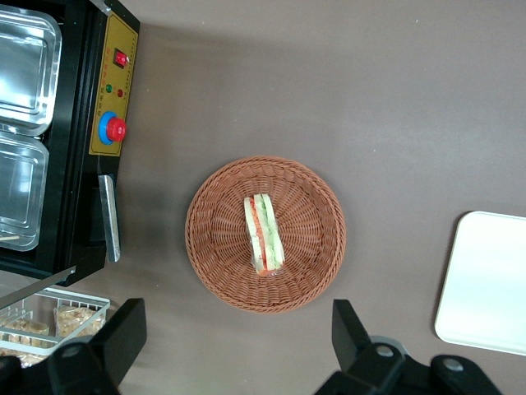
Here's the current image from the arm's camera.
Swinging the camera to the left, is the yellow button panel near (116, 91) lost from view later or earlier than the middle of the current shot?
later
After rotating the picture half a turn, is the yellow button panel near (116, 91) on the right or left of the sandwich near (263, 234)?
right
